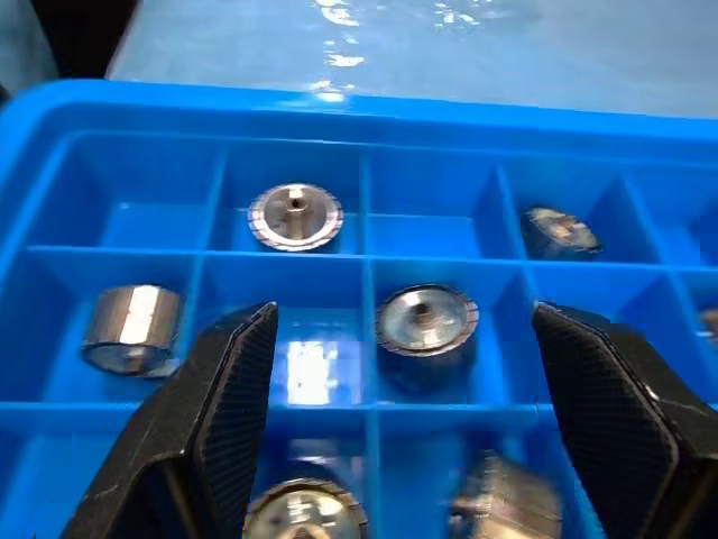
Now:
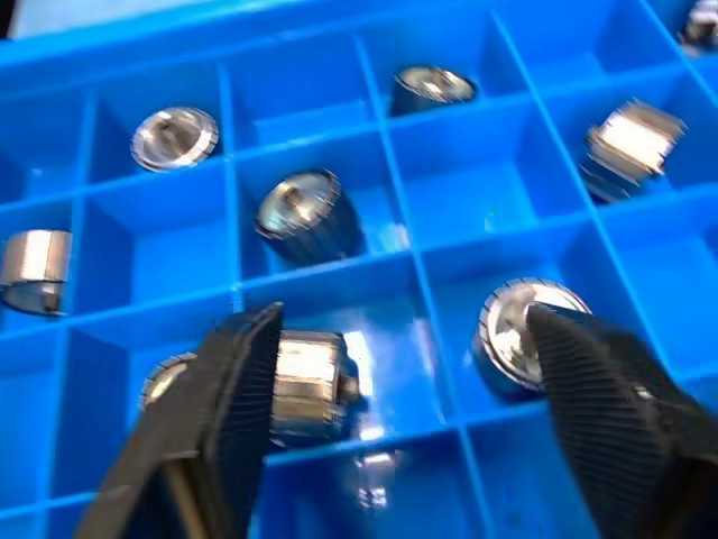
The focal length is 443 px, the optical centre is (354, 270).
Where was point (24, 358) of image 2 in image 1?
[91, 428]
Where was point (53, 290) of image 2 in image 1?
[144, 353]
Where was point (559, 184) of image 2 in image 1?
[689, 361]
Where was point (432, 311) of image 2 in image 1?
hidden
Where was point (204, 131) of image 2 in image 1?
[331, 216]
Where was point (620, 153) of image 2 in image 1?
out of view
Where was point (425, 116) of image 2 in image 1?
[566, 262]
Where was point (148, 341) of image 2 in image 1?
hidden
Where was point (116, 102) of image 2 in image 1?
[242, 164]
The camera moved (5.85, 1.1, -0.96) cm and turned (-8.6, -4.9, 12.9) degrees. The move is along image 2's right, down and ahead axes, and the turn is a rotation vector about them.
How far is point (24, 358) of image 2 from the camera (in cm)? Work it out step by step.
Same point in image 1: (91, 428)
Lens distortion: small
Corrected for the turn = (91, 428) rotated by (8.6, 4.9, -12.9) degrees = (181, 397)
Shift in x = 181 - 24 = 157 px
Pixels from centre = 181 - 354 = -173 px
Depth = (focal length * move right - pixels from centre * move ahead) / shift = (443 * 5.85 - (-173) * (-0.96)) / 157 = (2591.55 - 166.08) / 157 = 2425.47 / 157 = 15.4 cm
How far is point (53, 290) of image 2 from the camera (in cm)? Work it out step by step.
Same point in image 1: (144, 353)
Lens distortion: small
Corrected for the turn = (144, 353) rotated by (8.6, 4.9, -12.9) degrees = (208, 322)
Shift in x = 208 - 53 = 155 px
Pixels from centre = 208 - 354 = -146 px
Depth = (focal length * move right - pixels from centre * move ahead) / shift = (443 * 5.85 - (-146) * (-0.96)) / 155 = (2591.55 - 140.16) / 155 = 2451.39 / 155 = 15.8 cm
